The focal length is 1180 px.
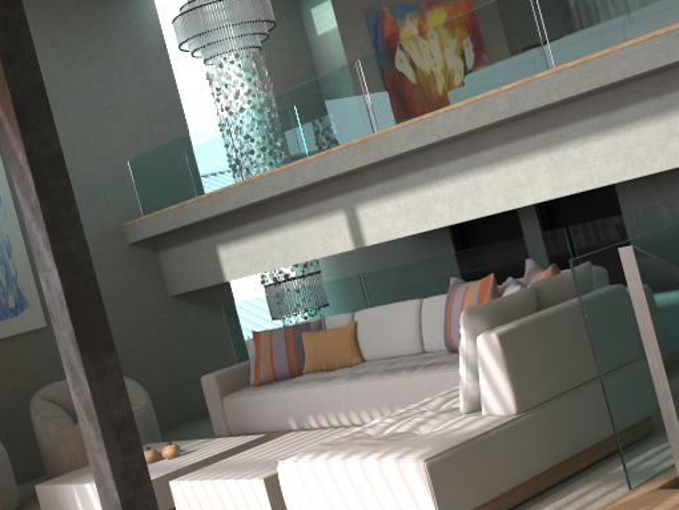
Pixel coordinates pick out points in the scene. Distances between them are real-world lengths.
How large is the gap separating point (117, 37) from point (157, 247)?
2.05m

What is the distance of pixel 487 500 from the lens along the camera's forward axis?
4850mm

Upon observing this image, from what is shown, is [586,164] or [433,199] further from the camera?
[433,199]

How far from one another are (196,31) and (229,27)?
0.32 metres

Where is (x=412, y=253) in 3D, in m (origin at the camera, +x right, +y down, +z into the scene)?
(0.69, -0.01, 11.10)

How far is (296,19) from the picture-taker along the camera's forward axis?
42.1 ft

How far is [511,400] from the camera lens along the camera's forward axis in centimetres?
505

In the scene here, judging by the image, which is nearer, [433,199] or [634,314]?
[634,314]

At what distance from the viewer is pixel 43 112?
3.60 metres

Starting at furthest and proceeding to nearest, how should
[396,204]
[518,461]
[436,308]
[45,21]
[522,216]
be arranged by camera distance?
[45,21] > [522,216] > [396,204] > [436,308] > [518,461]

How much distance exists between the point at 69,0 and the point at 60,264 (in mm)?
8086

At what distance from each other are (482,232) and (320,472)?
5.71 meters

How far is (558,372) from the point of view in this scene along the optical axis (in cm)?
525

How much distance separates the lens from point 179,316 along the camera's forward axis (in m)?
11.3

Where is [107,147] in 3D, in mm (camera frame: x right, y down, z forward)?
(-2177, -1013, 11095)

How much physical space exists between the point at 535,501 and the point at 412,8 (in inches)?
356

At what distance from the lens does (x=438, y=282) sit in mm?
9276

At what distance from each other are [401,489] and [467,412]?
67 cm

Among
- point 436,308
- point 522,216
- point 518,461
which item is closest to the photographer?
point 518,461

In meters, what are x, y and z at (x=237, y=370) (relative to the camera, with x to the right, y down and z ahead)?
(-0.77, 0.88, 8.93)

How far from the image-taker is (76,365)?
11.7 feet

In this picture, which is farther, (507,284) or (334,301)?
(334,301)

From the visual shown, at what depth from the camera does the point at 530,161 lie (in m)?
7.71
